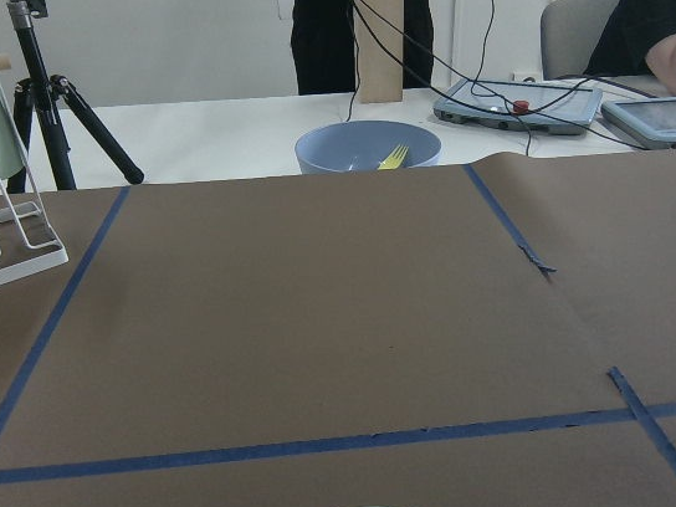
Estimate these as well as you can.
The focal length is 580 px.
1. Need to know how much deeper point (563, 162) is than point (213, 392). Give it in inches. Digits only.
11.7
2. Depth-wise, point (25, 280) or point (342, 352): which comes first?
point (342, 352)
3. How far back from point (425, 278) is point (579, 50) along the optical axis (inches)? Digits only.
42.5
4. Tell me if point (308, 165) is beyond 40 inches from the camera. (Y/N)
N
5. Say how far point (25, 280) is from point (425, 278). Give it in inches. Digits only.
13.7
